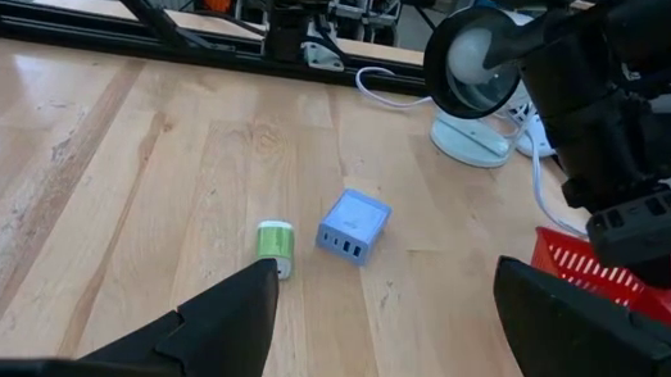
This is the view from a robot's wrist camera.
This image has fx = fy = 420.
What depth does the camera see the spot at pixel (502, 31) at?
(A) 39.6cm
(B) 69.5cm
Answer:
A
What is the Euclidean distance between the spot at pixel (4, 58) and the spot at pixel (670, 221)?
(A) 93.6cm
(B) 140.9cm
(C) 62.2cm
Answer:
C
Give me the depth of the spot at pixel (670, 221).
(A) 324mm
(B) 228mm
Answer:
B
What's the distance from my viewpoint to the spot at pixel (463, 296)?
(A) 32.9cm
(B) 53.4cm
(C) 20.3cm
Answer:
A
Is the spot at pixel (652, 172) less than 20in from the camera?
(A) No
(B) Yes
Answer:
B
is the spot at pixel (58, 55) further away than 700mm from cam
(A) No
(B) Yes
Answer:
A
